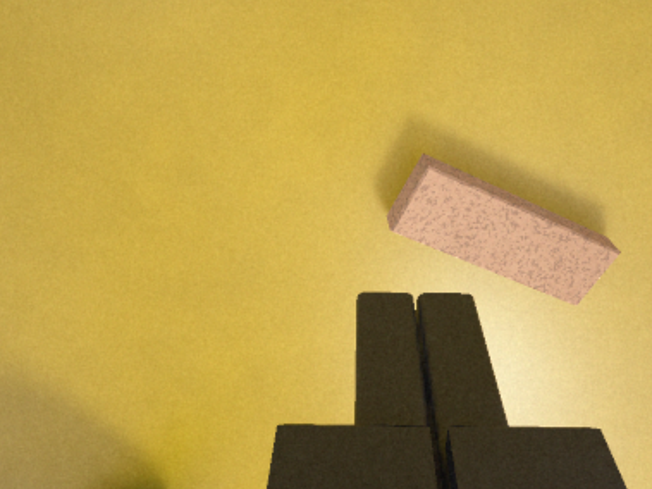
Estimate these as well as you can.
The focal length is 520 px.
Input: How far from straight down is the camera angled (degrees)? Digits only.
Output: 32
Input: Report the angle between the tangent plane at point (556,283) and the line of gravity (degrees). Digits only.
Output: 90
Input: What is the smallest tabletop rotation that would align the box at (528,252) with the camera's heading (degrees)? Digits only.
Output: 65
